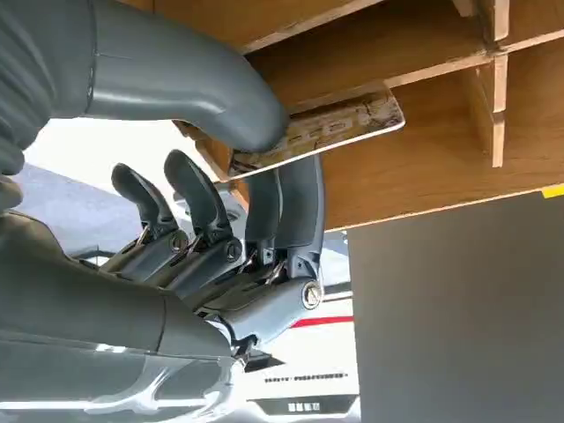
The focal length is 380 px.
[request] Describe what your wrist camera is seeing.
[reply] A grey robotic hand pinches a thin printed card between its thumb and fingers next to a wooden unit with slotted compartments.
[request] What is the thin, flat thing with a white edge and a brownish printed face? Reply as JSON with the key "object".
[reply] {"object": "card"}
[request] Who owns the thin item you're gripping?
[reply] The photo doesn't show who owns it.
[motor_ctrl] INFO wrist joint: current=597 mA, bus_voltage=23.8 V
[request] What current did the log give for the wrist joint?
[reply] 597 mA
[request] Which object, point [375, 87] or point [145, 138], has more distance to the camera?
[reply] point [145, 138]
